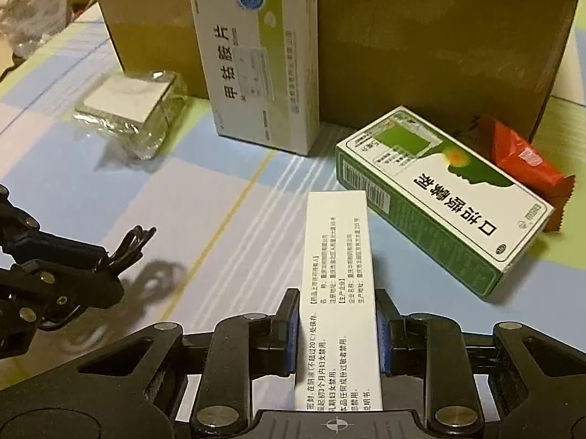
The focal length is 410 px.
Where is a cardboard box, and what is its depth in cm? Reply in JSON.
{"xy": [456, 206], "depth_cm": 19.5}
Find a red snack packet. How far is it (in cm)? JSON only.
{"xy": [505, 147], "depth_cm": 21.3}
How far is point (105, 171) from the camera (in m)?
0.257
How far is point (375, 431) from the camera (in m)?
0.056
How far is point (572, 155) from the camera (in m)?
0.260
